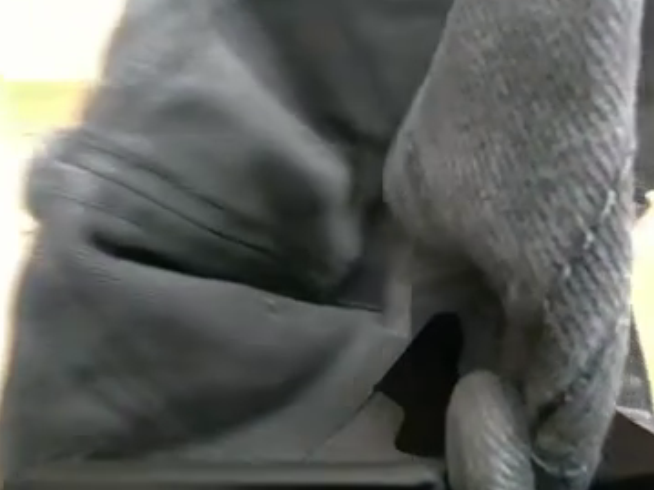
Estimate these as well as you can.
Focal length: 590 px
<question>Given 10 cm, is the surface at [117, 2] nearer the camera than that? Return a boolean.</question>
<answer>False</answer>
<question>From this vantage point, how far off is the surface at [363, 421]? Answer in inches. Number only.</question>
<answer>2.6</answer>
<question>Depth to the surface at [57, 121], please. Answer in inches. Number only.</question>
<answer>8.9</answer>
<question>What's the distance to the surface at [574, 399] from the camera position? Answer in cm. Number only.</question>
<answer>5.7</answer>
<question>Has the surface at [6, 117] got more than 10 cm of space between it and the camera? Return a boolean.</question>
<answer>True</answer>
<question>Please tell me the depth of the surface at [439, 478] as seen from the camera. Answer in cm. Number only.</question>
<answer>3.5</answer>
